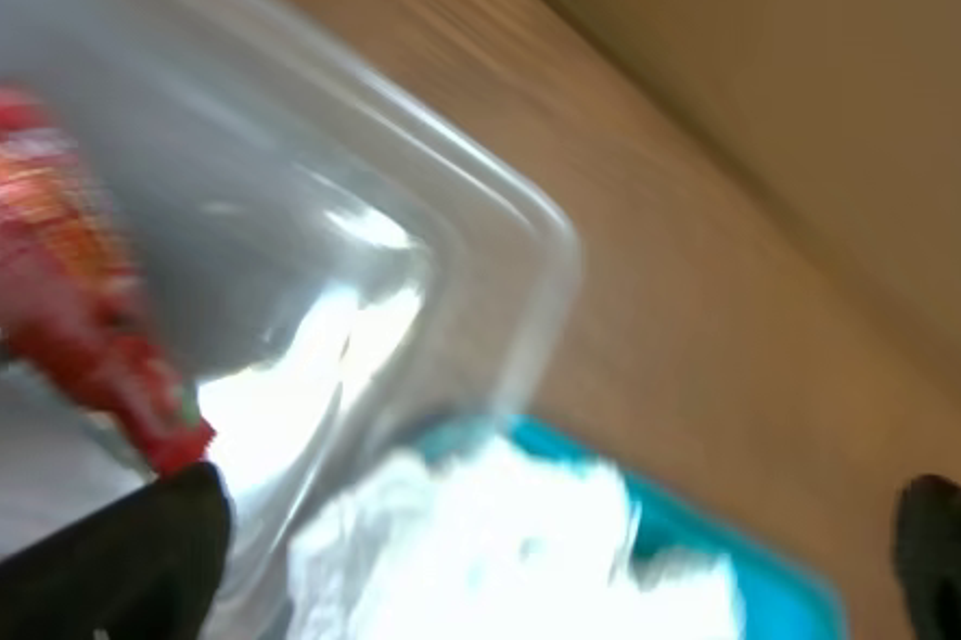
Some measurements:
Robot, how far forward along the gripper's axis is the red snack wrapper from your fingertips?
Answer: 10.6 cm
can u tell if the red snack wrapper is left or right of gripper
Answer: left
